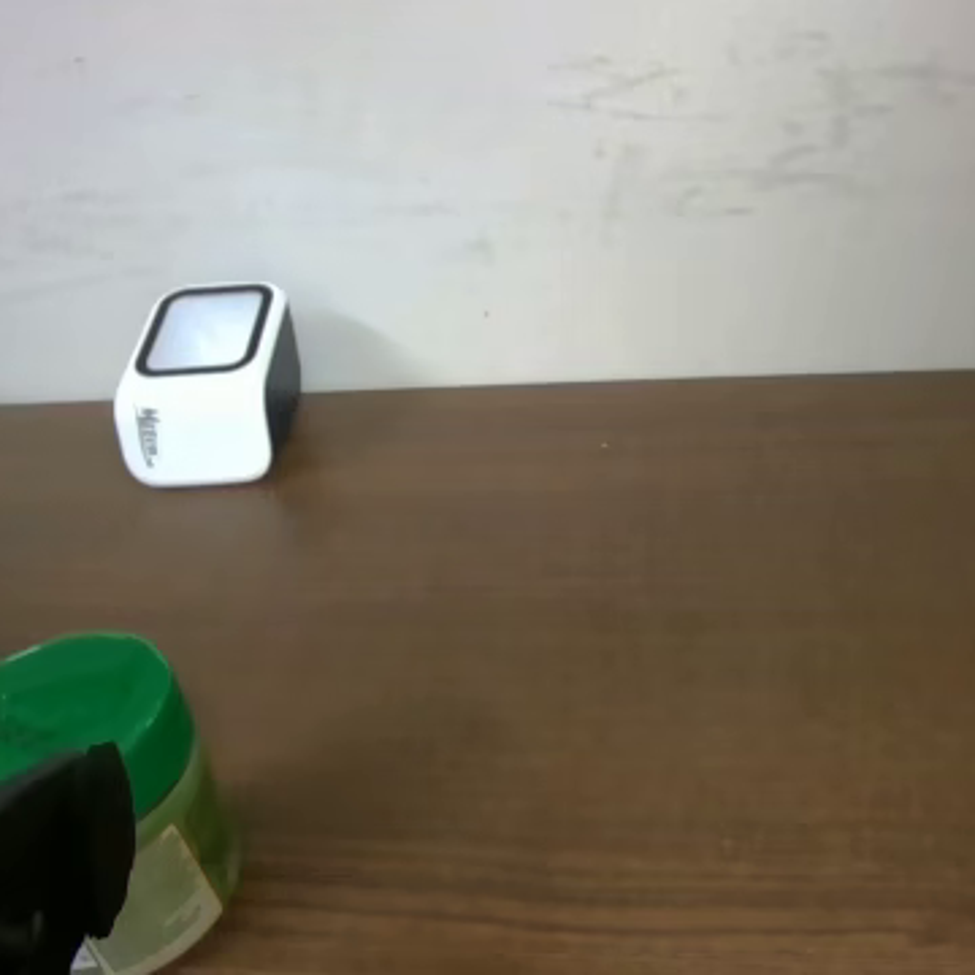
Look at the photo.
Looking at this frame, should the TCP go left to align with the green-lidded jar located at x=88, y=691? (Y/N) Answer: Y
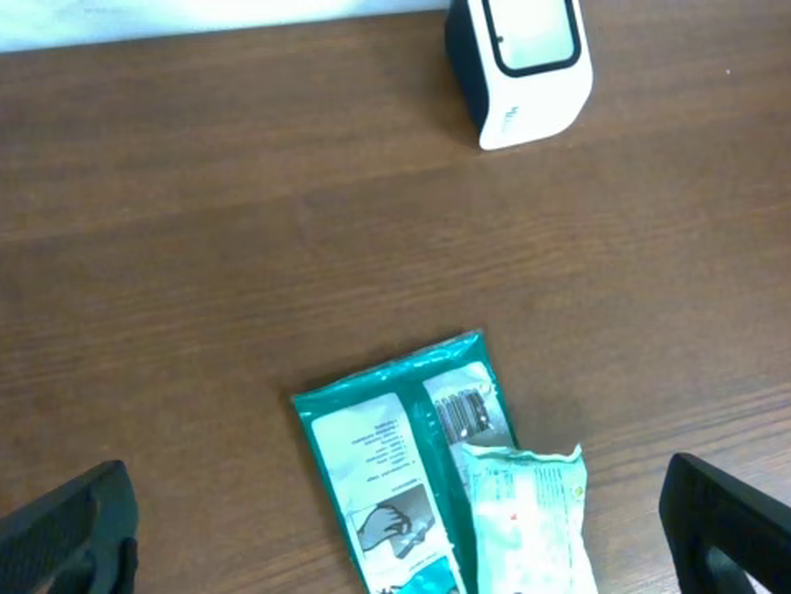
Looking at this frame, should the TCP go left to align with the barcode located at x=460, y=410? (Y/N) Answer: N
